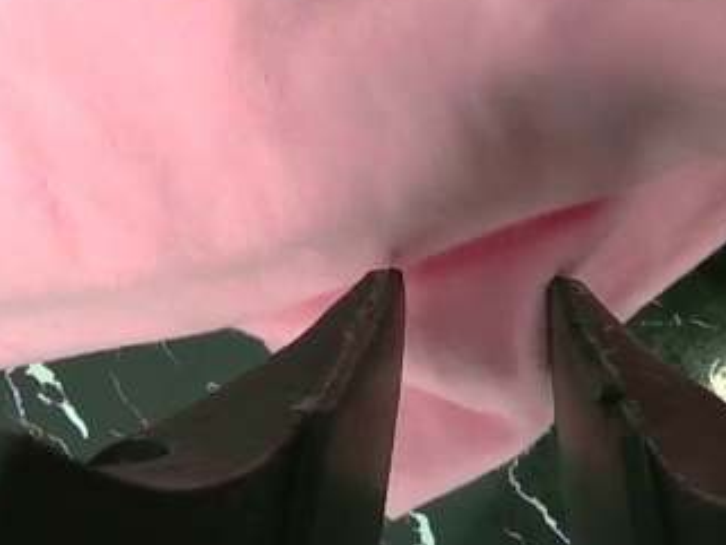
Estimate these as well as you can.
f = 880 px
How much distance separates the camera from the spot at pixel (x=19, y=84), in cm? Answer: 13.6cm
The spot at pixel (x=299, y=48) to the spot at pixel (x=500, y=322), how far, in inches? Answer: 2.4in
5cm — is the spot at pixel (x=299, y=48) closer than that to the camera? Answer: no
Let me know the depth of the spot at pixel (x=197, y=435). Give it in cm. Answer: 8.5cm
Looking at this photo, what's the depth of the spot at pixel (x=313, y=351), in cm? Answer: 10.8cm
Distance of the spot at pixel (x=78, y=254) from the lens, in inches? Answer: 6.2in
